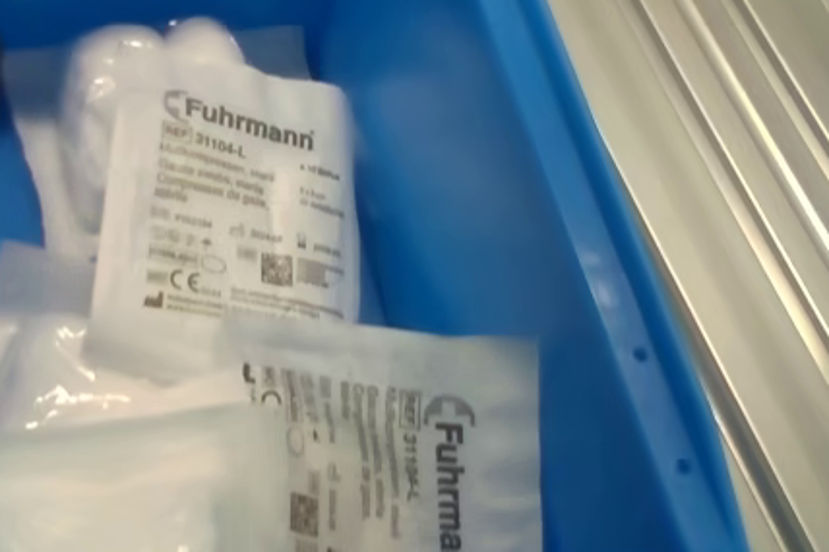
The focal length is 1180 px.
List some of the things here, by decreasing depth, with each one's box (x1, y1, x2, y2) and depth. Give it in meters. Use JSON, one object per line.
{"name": "white gauze packet", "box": [2, 17, 308, 258], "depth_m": 0.324}
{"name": "white gauze packet", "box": [87, 56, 360, 380], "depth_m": 0.292}

